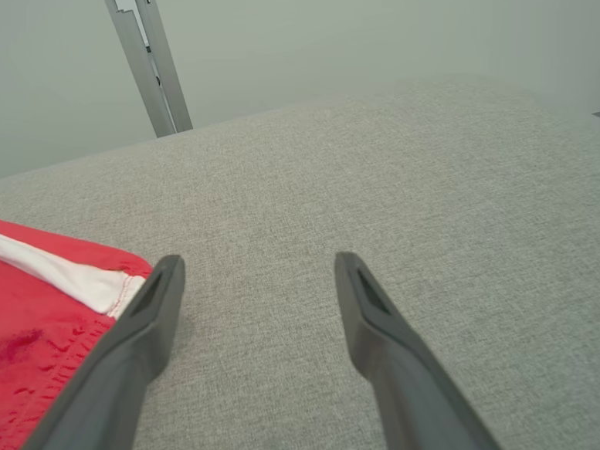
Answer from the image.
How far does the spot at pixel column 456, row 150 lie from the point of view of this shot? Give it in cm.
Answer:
The depth is 31.4 cm.
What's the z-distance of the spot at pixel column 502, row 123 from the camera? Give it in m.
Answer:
0.346 m, roughly.
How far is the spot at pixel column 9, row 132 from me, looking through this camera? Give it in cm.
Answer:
62.7 cm, roughly.
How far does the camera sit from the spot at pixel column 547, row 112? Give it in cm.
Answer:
It's 36.6 cm away.
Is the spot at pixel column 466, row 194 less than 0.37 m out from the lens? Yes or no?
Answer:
yes
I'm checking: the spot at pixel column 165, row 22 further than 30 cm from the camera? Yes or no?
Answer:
yes
